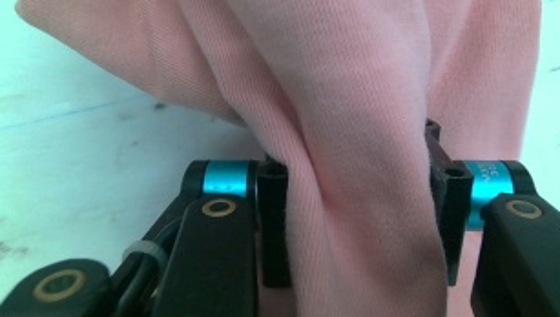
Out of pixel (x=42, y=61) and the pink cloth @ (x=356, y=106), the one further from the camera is pixel (x=42, y=61).
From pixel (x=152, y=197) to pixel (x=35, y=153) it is 4 centimetres.
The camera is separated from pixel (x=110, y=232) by 14 centimetres.
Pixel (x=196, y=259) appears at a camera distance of 6 centimetres.
